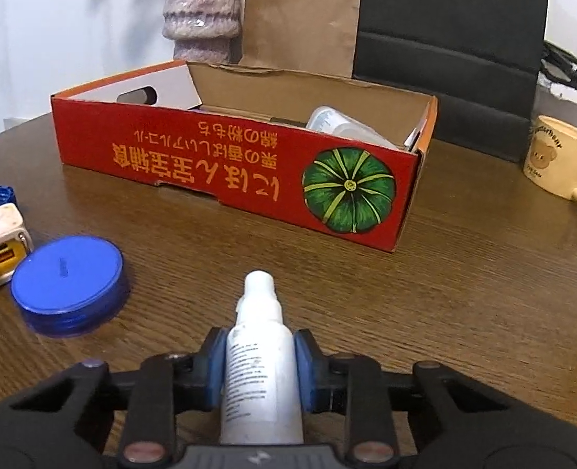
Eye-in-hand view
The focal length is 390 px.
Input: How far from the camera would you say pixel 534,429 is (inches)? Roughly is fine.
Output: approx. 2 inches
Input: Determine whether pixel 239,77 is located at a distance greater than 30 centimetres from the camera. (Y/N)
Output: Y
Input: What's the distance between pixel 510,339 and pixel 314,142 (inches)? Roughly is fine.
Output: approx. 7 inches
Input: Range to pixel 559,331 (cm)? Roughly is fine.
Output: approx. 20 centimetres
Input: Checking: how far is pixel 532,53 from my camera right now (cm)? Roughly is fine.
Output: approx. 39 centimetres
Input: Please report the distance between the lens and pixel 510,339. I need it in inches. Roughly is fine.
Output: approx. 8 inches
